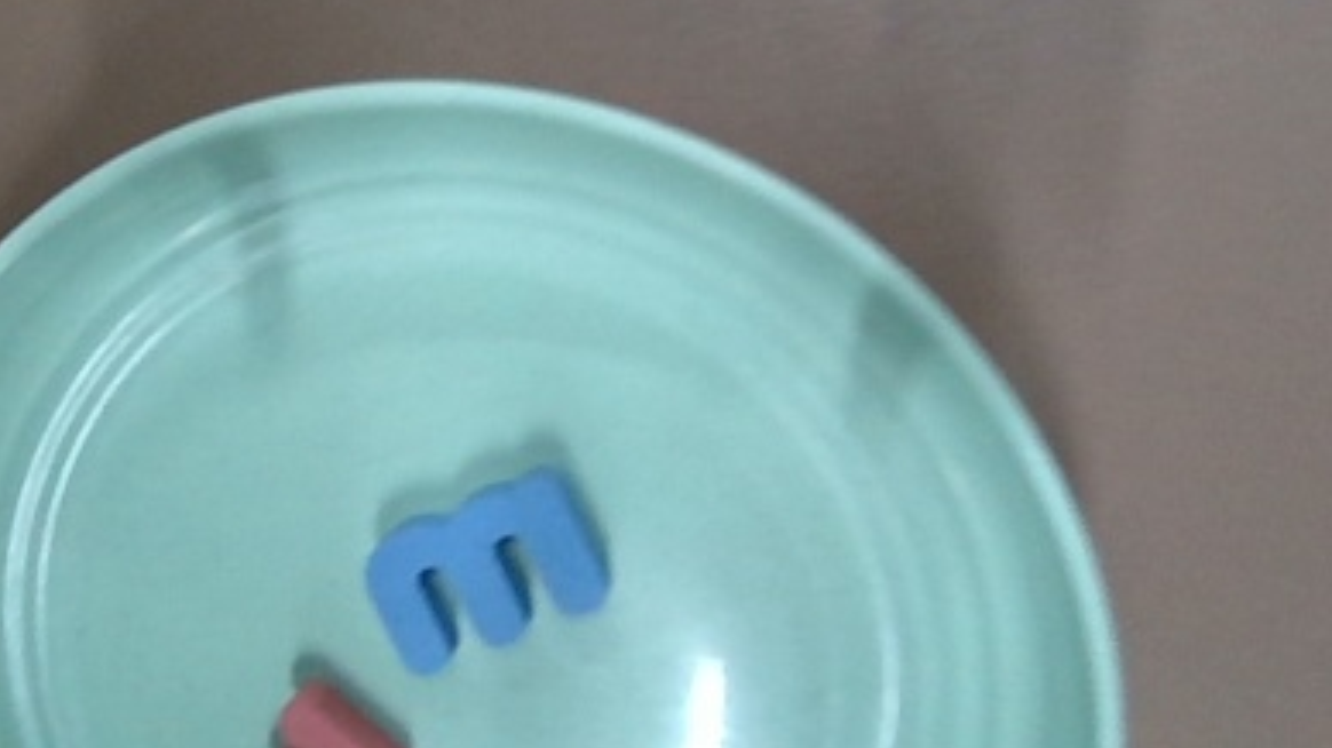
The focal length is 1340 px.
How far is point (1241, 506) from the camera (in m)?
0.207
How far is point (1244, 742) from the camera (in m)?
0.215
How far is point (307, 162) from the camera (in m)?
0.196
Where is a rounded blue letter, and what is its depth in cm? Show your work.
Position in the image: (489, 571)
Edge pixels: (381, 614), (591, 528)
Apparent size = √((591 - 381)² + (614 - 528)²) = 227 px
Physical size ≈ 3.8 cm
Depth = focal length · physical size / apparent size = 1340 · 3.8 / 227 = 22.4 cm
